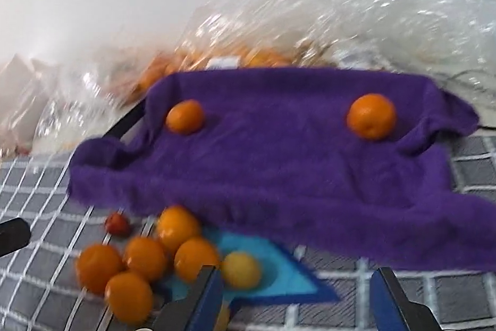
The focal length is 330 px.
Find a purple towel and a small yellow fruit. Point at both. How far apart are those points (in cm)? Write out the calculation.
Purple towel: pixel (275, 165), depth ≈ 28.3 cm
Small yellow fruit: pixel (240, 268), depth ≈ 19.6 cm
Offset in the image plane ≈ 7.2 cm
Depth offset = 28.3 - 19.6 = 8.7 cm
Total distance = sqrt(offset in the image plane^2 + depth offset^2) = sqrt(7.2^2 + 8.7^2) = 11.3 cm
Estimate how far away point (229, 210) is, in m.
0.225
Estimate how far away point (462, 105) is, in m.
0.299
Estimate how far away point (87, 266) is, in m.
0.197
